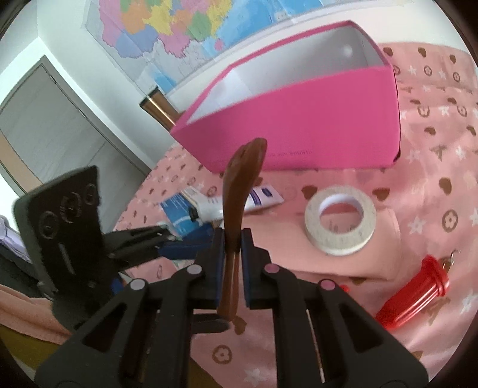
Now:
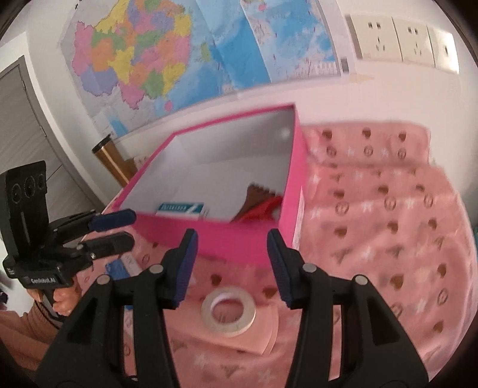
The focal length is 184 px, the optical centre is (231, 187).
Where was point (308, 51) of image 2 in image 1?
out of view
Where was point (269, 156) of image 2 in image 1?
hidden
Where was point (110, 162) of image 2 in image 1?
[161, 112]
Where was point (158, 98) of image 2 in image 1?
[206, 39]
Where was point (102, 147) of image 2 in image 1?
[150, 99]
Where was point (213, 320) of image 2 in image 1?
[325, 230]
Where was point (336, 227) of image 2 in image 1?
[425, 127]
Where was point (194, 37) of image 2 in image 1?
out of view
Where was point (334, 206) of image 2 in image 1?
[416, 109]
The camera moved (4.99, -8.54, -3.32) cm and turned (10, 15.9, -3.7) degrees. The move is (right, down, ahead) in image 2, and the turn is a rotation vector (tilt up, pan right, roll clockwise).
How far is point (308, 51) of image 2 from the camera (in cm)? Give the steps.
In image 1: out of view, so can't triangulate
Estimated depth: about 22.9 cm
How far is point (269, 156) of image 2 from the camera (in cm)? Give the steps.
In image 1: hidden, so can't triangulate
Estimated depth: about 37.9 cm
